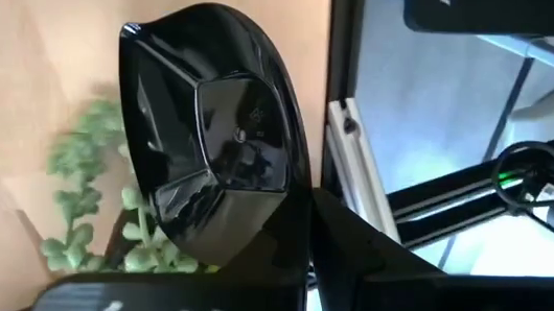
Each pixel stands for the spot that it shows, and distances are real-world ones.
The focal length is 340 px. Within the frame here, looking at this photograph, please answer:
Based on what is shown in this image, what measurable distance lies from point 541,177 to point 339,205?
320 mm

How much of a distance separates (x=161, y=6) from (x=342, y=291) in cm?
13.7

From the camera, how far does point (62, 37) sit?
141mm

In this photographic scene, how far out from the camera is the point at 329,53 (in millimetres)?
192

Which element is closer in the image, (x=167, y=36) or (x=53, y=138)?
(x=167, y=36)

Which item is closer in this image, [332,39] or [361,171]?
[332,39]

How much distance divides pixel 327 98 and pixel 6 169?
6.80 inches

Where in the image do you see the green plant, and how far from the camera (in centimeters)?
[87, 201], 18.4 centimeters

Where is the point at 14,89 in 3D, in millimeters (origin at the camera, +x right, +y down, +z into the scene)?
(-113, -29, 145)

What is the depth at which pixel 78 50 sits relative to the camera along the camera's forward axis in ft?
0.48

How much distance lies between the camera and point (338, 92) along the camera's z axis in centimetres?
20.8

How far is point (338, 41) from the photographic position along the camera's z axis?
0.19 meters

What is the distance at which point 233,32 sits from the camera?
0.11m

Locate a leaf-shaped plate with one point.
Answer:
[211, 149]

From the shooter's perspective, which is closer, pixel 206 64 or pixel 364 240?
pixel 364 240

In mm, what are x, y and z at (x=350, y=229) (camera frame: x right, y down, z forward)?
(16, 16, 76)

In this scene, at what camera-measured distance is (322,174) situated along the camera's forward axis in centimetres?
24.1

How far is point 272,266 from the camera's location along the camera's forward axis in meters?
0.06

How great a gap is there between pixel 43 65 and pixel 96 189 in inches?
2.71
